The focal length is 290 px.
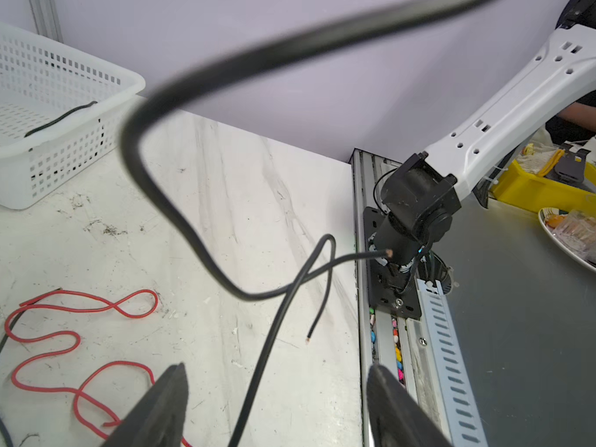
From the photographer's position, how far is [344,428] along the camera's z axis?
0.943 ft

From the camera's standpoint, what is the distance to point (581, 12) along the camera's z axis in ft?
1.06

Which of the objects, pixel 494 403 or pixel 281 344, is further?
pixel 494 403

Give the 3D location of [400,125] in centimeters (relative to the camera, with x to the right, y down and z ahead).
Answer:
(22.7, -20.7, 67.2)

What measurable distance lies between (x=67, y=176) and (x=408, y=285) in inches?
18.83

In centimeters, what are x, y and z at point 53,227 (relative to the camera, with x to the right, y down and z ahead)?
(-29.3, 0.4, 33.6)

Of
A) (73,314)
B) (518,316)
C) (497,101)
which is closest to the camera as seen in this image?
(73,314)

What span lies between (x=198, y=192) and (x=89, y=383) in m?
0.27

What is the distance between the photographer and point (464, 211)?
0.65 meters

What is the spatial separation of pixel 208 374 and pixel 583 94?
465mm

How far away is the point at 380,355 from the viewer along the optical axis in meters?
0.36

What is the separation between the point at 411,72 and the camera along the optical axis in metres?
0.60

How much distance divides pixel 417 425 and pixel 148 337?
0.29 metres

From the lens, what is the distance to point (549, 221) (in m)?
0.69

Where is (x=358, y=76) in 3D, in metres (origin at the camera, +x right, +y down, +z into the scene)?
(0.123, -0.285, 0.611)

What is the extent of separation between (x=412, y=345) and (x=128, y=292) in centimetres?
33.6

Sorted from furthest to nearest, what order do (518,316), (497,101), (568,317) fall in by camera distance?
1. (568,317)
2. (518,316)
3. (497,101)

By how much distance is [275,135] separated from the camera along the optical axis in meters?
0.70

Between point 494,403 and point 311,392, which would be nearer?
point 311,392

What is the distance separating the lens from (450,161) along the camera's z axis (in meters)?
0.36

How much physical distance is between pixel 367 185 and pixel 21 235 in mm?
548

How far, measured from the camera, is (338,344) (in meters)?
0.35

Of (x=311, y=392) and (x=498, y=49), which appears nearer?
(x=311, y=392)
